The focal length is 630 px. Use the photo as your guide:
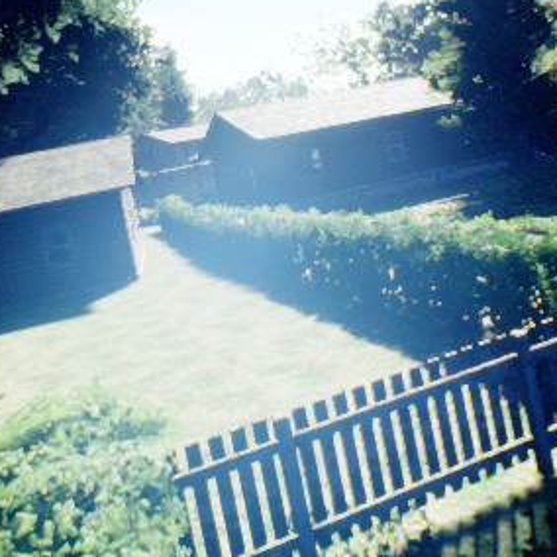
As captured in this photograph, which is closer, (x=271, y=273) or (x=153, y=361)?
(x=153, y=361)

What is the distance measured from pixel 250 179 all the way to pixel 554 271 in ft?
89.1

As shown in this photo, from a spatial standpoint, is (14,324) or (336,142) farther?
(336,142)

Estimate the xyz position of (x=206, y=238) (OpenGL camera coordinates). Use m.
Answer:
(-2.94, 1.78, -25.54)

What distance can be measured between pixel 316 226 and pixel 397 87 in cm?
2555

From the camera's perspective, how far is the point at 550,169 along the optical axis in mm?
32909

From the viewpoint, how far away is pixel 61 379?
42.7ft

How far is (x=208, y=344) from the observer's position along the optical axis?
13414mm

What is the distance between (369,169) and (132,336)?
21.4 metres

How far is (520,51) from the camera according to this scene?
98.6 feet

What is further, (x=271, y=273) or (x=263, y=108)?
(x=263, y=108)

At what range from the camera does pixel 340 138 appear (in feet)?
108

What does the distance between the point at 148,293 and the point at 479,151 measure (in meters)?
23.4

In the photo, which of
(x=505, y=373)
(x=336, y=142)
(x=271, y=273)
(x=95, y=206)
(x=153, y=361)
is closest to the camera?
(x=505, y=373)

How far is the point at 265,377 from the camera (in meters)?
10.8

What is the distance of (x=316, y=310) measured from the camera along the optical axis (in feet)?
47.0

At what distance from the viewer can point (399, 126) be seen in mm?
34032

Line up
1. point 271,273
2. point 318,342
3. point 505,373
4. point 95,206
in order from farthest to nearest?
point 95,206 → point 271,273 → point 318,342 → point 505,373

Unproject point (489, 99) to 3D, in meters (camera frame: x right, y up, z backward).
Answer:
(11.75, 10.15, -34.29)

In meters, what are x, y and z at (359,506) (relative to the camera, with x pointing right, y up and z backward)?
(0.69, -1.91, -5.95)

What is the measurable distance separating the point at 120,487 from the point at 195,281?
18098 mm

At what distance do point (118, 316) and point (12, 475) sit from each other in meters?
13.9

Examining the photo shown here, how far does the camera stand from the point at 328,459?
5.82 metres
